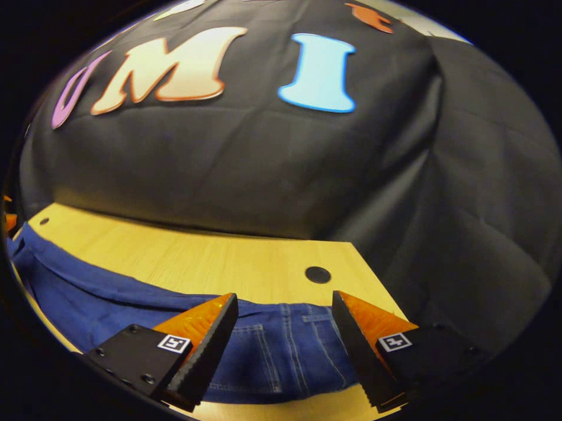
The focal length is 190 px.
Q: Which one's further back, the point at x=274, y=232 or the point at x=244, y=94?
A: point at x=274, y=232
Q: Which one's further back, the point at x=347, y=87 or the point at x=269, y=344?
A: point at x=347, y=87
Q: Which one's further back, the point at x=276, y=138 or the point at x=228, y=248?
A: point at x=228, y=248
